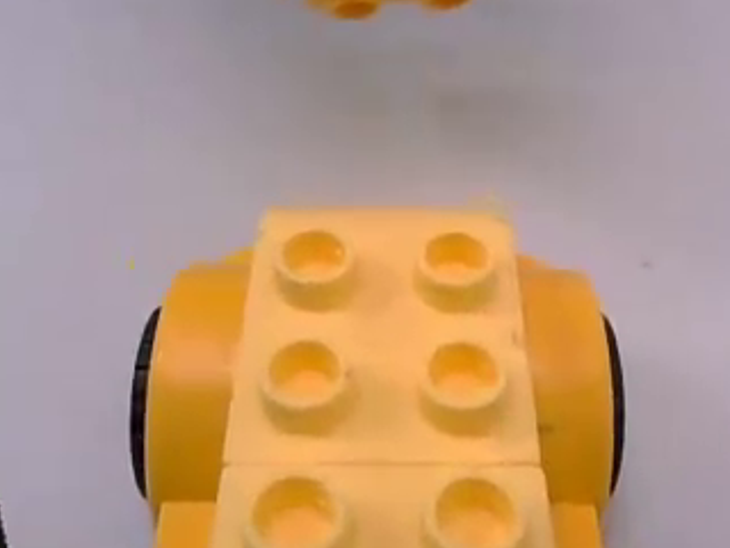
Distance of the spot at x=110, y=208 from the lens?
171 millimeters
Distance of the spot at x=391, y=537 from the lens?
83 millimeters
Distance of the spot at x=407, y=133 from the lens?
186 millimeters
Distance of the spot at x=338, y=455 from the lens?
89 millimeters
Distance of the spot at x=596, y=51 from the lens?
208 millimeters
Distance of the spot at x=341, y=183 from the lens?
175 millimeters
